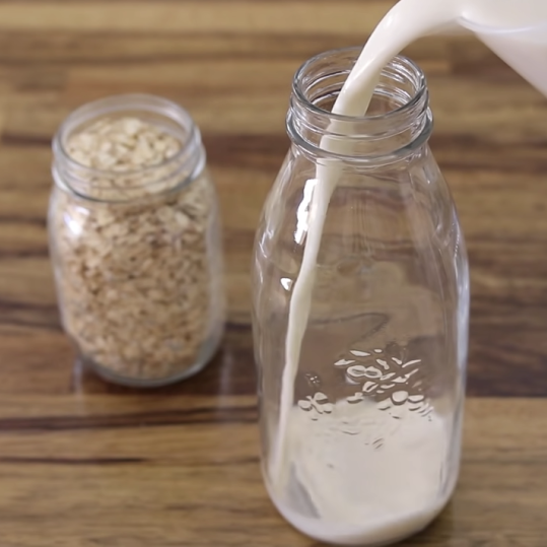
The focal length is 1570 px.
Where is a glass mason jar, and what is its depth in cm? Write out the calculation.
Location: (137, 240)
Opposite edges: (121, 95), (151, 386)
Span in pixels = sqrt((151 - 121)^2 + (386 - 95)^2) = 293 px
Physical span ≈ 13.4 cm
Depth = focal length * physical span / span in pixels = 1570 * 13.4 / 293 = 71.8 cm
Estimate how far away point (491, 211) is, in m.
0.835
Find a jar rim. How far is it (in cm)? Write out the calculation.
Location: (131, 108)
Opposite edges: (52, 139), (199, 129)
Span in pixels = sqrt((199 - 52)^2 + (139 - 129)^2) = 147 px
Physical span ≈ 7.0 cm
Depth = focal length * physical span / span in pixels = 1570 * 7.0 / 147 = 74.8 cm
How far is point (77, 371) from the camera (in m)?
0.762
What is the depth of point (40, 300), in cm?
79.4
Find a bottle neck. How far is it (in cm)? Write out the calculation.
Location: (367, 131)
Opposite edges: (289, 107), (431, 117)
Span in pixels = sqrt((431 - 289)^2 + (117 - 107)^2) = 142 px
Physical span ≈ 5.5 cm
Depth = focal length * physical span / span in pixels = 1570 * 5.5 / 142 = 60.8 cm
